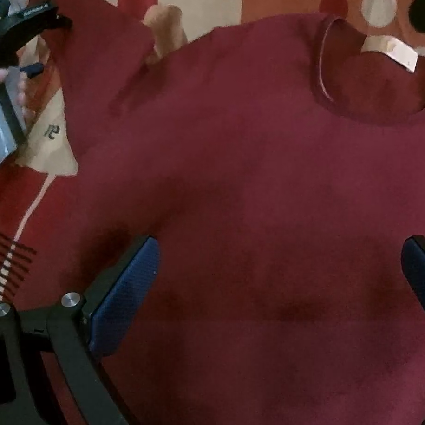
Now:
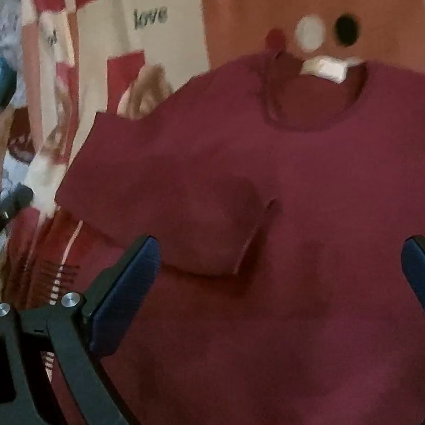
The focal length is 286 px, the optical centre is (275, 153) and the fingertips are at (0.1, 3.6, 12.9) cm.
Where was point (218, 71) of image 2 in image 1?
[253, 26]
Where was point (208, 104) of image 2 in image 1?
[234, 64]
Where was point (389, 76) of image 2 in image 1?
out of view
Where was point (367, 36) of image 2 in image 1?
out of view
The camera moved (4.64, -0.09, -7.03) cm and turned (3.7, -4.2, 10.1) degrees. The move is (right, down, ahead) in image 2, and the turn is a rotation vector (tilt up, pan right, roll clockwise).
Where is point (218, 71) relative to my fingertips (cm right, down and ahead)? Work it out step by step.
Match in image 1: (253, 26)
Lens distortion: large, but it has little effect on this depth
Without the rotation = (253, 26) rotated by (-3.7, 4.2, -10.1) degrees = (255, 52)
Shift in x = 255 − 218 = 37 px
Pixels from centre = 255 − 275 = -20 px
Depth = (focal length × move right − pixels from centre × move ahead) / shift = (286 × 4.64 − (-20) × (-7.03)) / 37 = (1327.04 − 140.6) / 37 = 1186.44 / 37 = 32.1 cm
Right of the camera ≈ -6.7 cm
Down from the camera ≈ -9.6 cm
From the fingertips = (right, down, depth) − fingertips = (-6.7, -9.6, 32.1) − (0.1, 3.6, 12.9) = (-6.8, -13.2, 19.2) cm
Would the fingertips close on that exact spot? no
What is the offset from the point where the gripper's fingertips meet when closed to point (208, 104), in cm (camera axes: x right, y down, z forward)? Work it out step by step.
Match in image 1: (234, 64)
Lens distortion: small
Without the rotation = (234, 64) rotated by (-3.7, 4.2, -10.1) degrees = (243, 91)
Shift in x = 243 − 208 = 35 px
Pixels from centre = 243 − 275 = -32 px
Depth = (focal length × move right − pixels from centre × move ahead) / shift = (286 × 4.64 − (-32) × (-7.03)) / 35 = (1327.04 − 224.96) / 35 = 1102.08 / 35 = 31.5 cm
Right of the camera ≈ -7.5 cm
Down from the camera ≈ -5.5 cm
From the fingertips = (right, down, depth) − fingertips = (-7.5, -5.5, 31.5) − (0.1, 3.6, 12.9) = (-7.6, -9.1, 18.6) cm
Would the fingertips close on that exact spot? no
